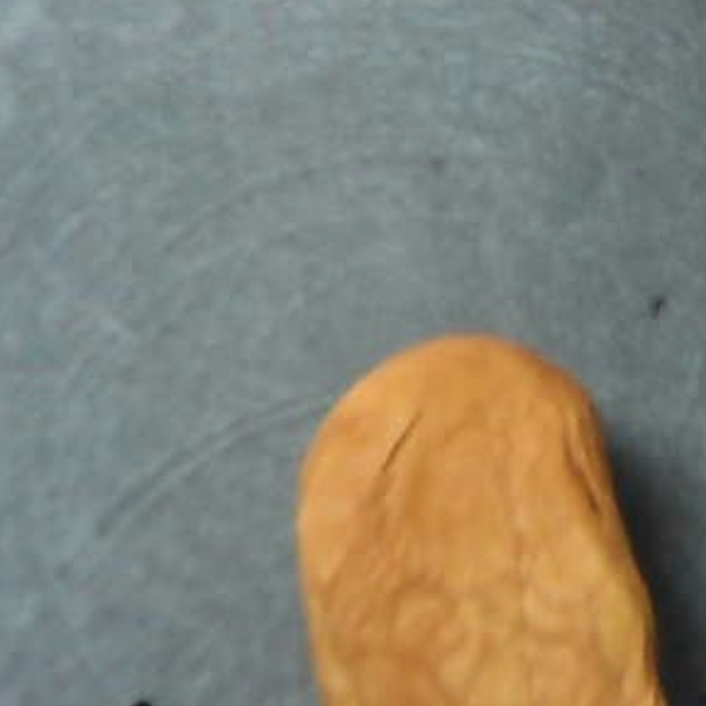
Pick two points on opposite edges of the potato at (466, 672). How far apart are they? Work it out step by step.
Real size ≈ 4.4 cm
Edges: (317, 685), (653, 656)
Size in the image = √((653 - 317)² + (685 - 656)²) = 337 px
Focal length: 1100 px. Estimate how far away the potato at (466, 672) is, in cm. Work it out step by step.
Distance from the camera = focal length · real size / size in the image = 1100 · 4.4 / 337 = 14.4 cm
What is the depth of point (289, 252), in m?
0.208
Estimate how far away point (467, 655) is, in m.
0.142
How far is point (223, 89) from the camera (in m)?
0.218
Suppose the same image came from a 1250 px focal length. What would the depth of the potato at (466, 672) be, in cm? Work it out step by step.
Distance from the camera = focal length · real size / size in the image = 1250 · 4.4 / 337 = 16.3 cm
